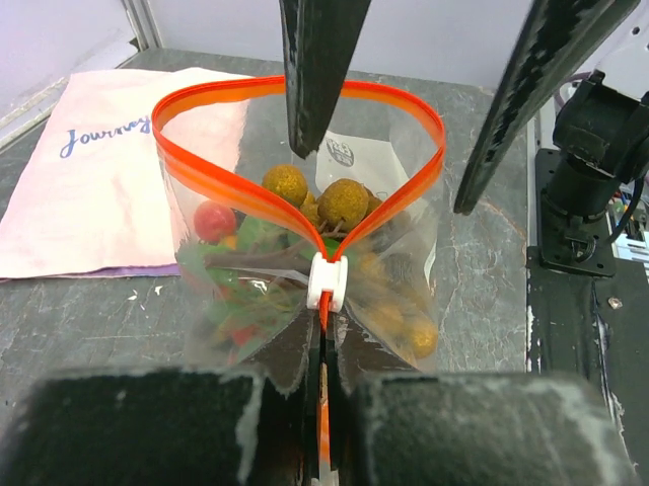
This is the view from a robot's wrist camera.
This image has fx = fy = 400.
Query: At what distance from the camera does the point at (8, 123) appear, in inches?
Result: 23.0 in
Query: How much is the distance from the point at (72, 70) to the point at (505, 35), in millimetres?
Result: 725 mm
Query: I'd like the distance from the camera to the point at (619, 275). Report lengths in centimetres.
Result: 38.7 cm
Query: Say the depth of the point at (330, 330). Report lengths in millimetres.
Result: 101 mm
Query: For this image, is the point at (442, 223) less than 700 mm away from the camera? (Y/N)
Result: Y
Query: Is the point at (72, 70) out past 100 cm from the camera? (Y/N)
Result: N
